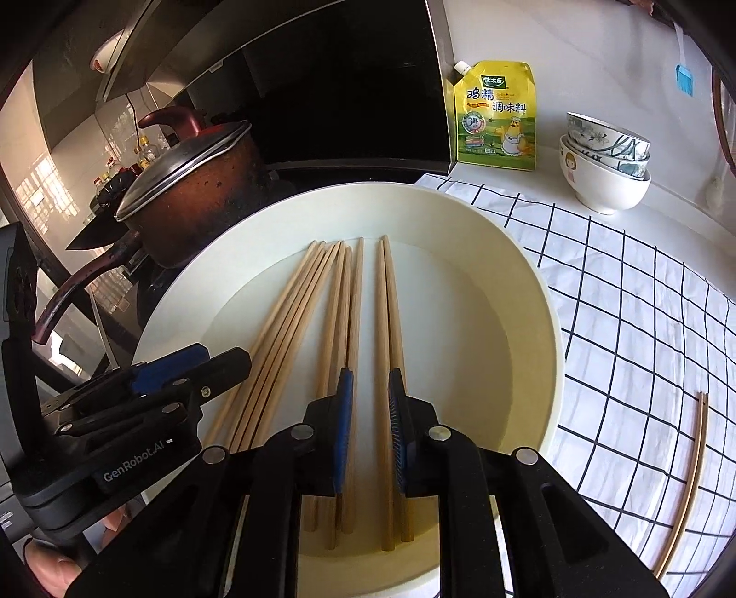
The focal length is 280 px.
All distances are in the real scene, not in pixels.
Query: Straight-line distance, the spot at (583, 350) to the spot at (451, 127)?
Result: approx. 33.5 cm
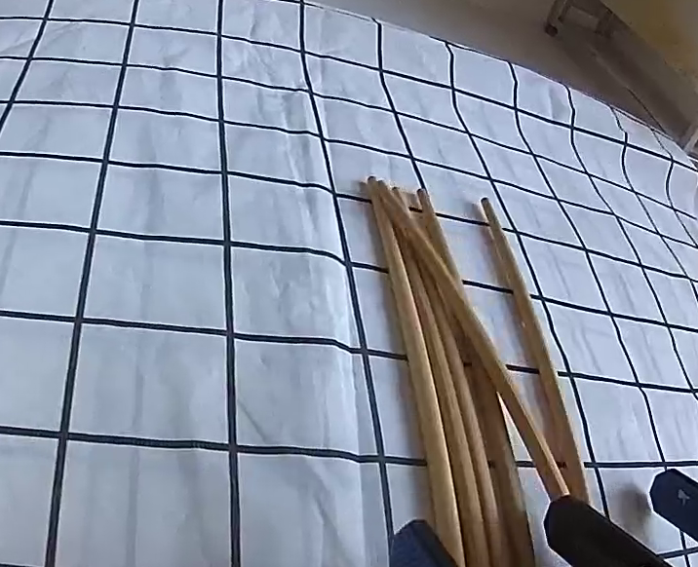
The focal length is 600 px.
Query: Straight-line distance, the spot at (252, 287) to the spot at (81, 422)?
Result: approx. 7.4 cm
